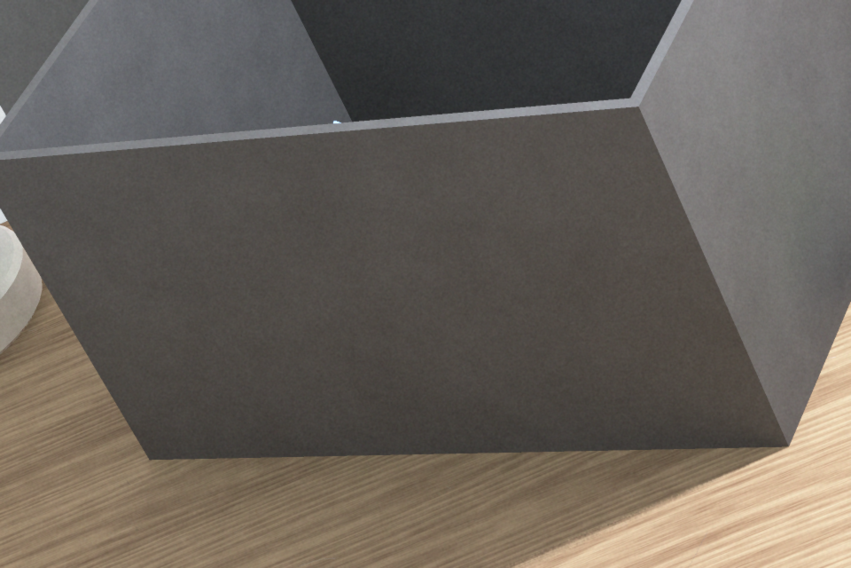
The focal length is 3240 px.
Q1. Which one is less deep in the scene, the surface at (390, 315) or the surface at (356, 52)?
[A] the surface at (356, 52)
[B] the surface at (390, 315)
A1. [B] the surface at (390, 315)

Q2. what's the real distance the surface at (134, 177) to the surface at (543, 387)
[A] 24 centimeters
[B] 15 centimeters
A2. [A] 24 centimeters

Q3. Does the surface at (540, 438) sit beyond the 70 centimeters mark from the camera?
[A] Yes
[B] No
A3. [A] Yes

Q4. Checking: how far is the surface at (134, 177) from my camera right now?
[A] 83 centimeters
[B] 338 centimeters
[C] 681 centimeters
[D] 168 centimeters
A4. [D] 168 centimeters

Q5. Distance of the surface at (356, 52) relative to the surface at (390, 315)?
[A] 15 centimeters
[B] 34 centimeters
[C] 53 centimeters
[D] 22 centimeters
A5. [B] 34 centimeters

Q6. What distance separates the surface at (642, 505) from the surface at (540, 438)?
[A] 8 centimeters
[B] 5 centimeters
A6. [A] 8 centimeters

